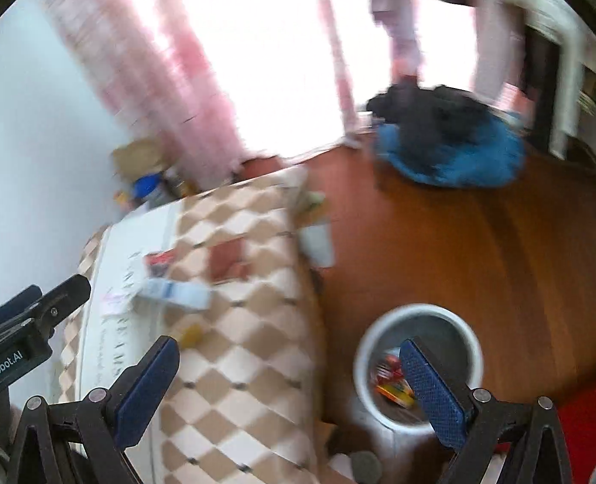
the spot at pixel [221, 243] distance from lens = 0.43m
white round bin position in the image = [449, 344]
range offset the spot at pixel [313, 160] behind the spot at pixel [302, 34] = 0.46m
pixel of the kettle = Not in view
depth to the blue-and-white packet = 0.37m
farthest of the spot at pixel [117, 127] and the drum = No drum visible
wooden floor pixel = [505, 250]
